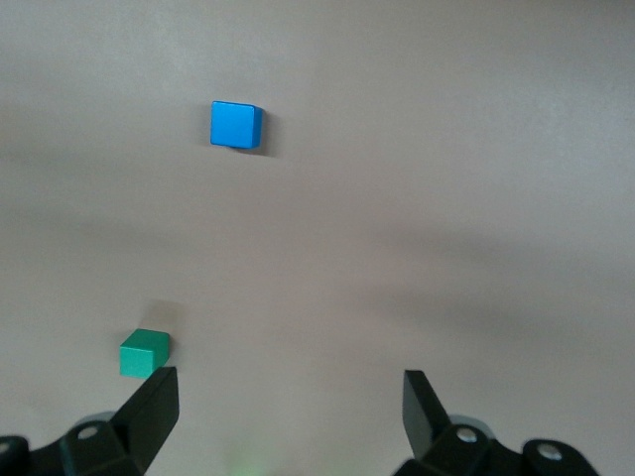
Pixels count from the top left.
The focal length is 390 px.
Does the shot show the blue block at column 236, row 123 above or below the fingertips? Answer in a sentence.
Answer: In the shot, the blue block at column 236, row 123 is above the fingertips.
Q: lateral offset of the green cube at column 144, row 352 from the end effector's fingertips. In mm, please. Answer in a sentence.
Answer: The off-center distance of the green cube at column 144, row 352 from the gripper centerline is 231 millimeters left.
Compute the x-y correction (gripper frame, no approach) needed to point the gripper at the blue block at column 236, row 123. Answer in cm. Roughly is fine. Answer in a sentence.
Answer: To line the gripper up with the blue block at column 236, row 123 in its own frame, it should move 8 centimeters left and 16 centimeters up.
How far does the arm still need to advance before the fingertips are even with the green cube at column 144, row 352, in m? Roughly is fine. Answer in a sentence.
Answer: Looking down the gripper's axis, the fingertips are behind the green cube at column 144, row 352 by 0.36 meters.
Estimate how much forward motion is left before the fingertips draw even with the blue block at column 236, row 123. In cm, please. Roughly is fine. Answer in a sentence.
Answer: The fingertips would draw level with the blue block at column 236, row 123 after a forward move of 30 centimeters.
